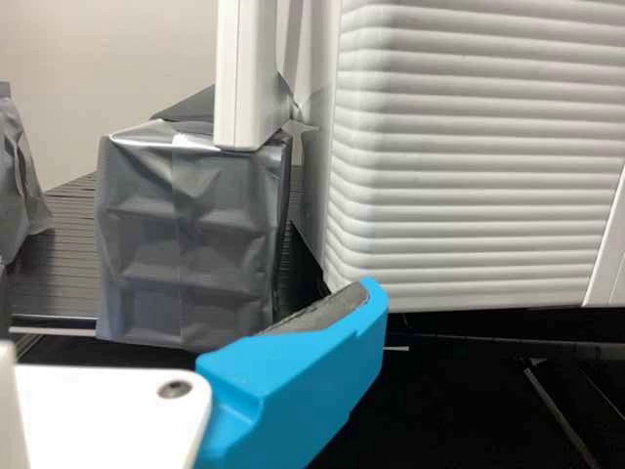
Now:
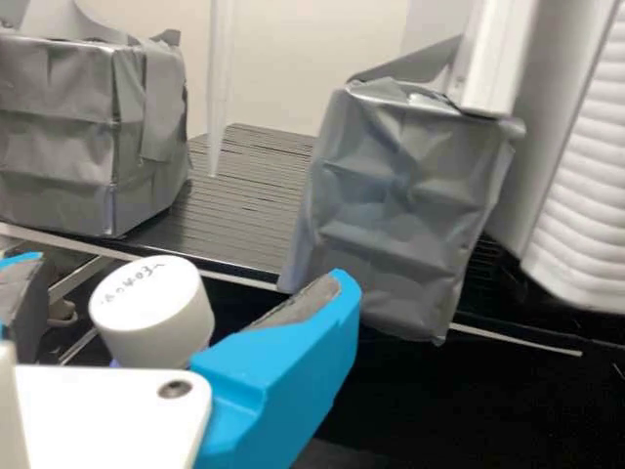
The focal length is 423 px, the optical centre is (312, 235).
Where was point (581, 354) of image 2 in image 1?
[408, 348]
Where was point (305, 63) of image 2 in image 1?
[190, 92]
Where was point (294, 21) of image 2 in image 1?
[172, 53]
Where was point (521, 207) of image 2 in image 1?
[320, 223]
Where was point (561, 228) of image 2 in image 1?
[335, 241]
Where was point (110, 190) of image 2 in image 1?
out of view
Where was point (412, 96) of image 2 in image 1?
[178, 136]
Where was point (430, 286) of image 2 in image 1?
[241, 312]
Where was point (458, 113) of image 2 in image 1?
[218, 149]
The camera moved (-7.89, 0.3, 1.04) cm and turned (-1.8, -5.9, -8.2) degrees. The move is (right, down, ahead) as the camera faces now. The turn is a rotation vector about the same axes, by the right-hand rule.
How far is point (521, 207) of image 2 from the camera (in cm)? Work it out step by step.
Same point in image 1: (320, 223)
Lens distortion: small
With the camera's turn undone = (320, 223) rotated by (1.8, 5.9, 8.2) degrees = (366, 214)
Disparity in x = 366 − 521 = -155 px
Pixels from centre = 366 − 312 = 54 px
Depth = (focal length × move right − pixels from centre × move ahead) / disparity = (423 × (-7.89) − 54 × 1.04) / (-155) = (-3337.47 − 56.16) / (-155) = -3393.63 / (-155) = 21.9 cm
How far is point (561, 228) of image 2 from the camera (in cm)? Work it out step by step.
Same point in image 1: (335, 241)
Lens distortion: small
With the camera's turn undone = (335, 241) rotated by (1.8, 5.9, 8.2) degrees = (379, 234)
Disparity in x = 379 − 561 = -182 px
Pixels from centre = 379 − 312 = 67 px
Depth = (focal length × move right − pixels from centre × move ahead) / disparity = (423 × (-7.89) − 67 × 1.04) / (-182) = (-3337.47 − 69.68) / (-182) = -3407.15 / (-182) = 18.7 cm
